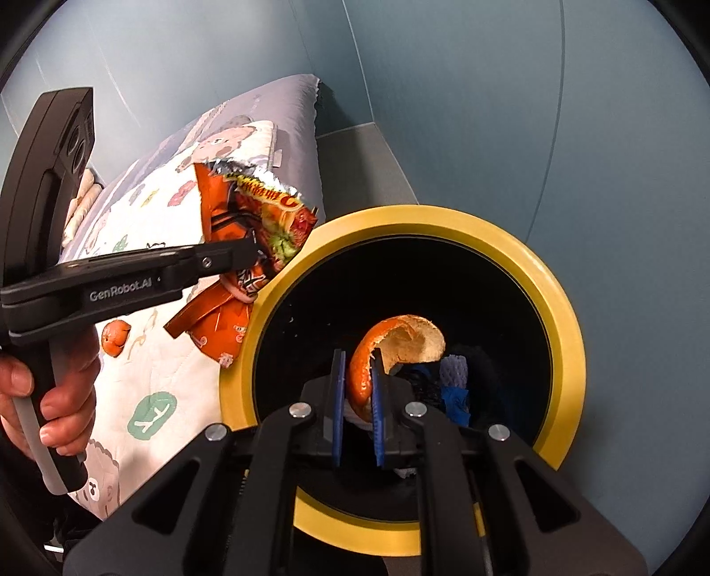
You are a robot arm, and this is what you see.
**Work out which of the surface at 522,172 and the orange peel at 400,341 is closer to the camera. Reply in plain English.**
The orange peel at 400,341 sits closer.

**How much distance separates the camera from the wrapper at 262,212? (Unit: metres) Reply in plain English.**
Maybe 0.144 m.

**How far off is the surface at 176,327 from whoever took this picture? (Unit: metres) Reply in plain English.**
Estimated at 0.139 m.

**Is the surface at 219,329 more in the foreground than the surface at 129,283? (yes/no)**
No.

